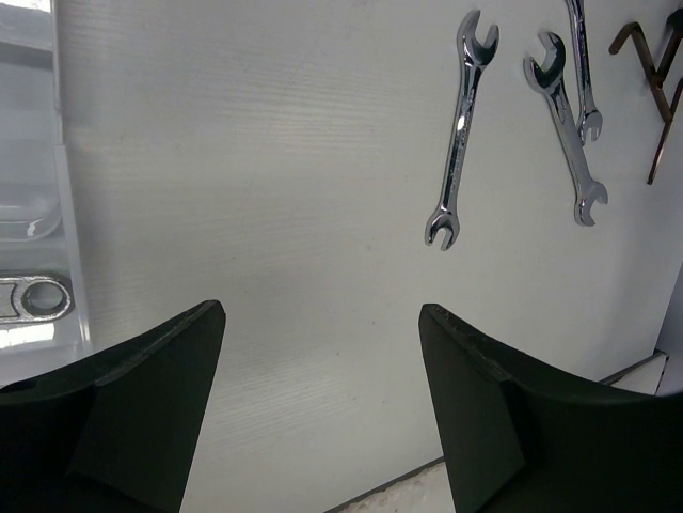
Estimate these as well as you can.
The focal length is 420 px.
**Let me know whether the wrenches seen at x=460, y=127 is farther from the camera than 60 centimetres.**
No.

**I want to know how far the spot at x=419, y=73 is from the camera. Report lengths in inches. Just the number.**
11.7

